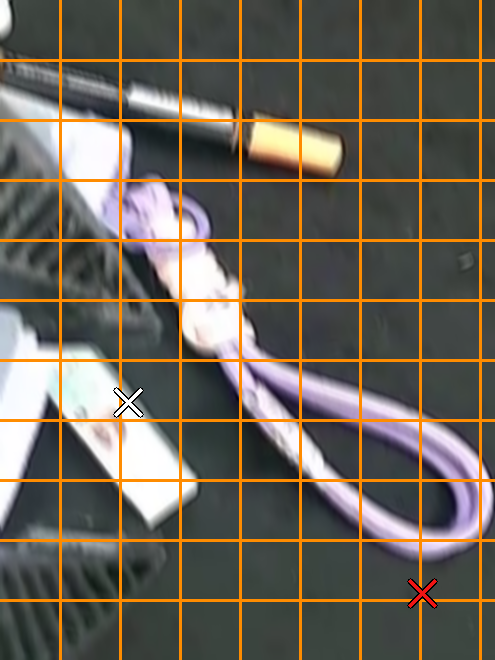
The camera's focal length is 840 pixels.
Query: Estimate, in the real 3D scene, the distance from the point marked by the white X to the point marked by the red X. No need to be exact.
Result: 4 in
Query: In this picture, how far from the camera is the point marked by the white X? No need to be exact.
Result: 9 in
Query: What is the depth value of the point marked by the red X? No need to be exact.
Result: 10 in
